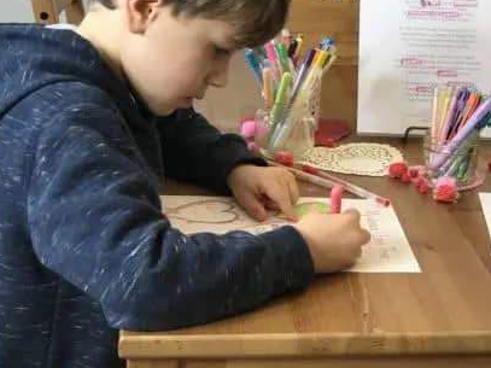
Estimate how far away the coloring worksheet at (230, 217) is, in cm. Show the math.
Endpoints: (172, 225), (406, 234)
Actual size: about 25.6 cm
Size in pixels = sqrt((406 - 172)^2 + (234 - 225)^2) = 234 px
Focal length: about 930 px
Distance = focal length * actual size / size in pixels = 930 * 25.6 / 234 = 101.7 cm
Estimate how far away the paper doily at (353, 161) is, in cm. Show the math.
Endpoints: (306, 153), (403, 159)
Actual size: about 13.0 cm
Size in pixels = sqrt((403 - 306)^2 + (159 - 153)^2) = 97 px
Distance = focal length * actual size / size in pixels = 930 * 13.0 / 97 = 124.6 cm
